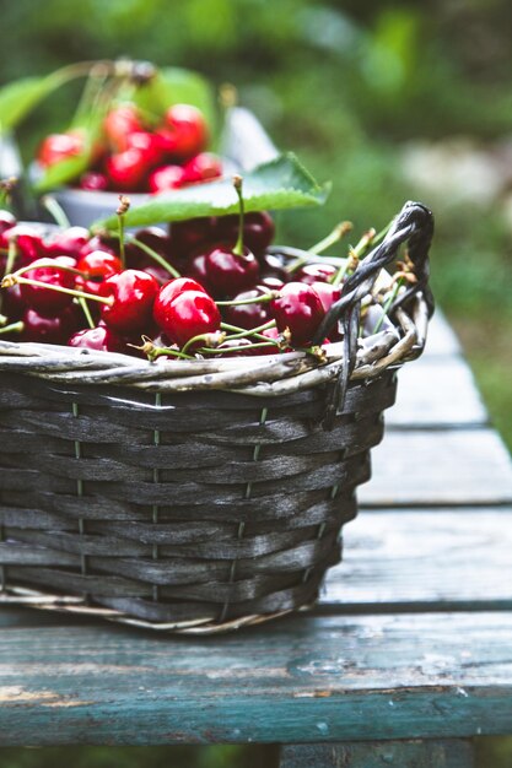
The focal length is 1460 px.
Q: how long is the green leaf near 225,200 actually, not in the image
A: About 9.8 centimeters.
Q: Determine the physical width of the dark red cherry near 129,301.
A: About 2.4 centimeters.
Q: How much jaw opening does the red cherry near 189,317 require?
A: About 2.2 centimeters.
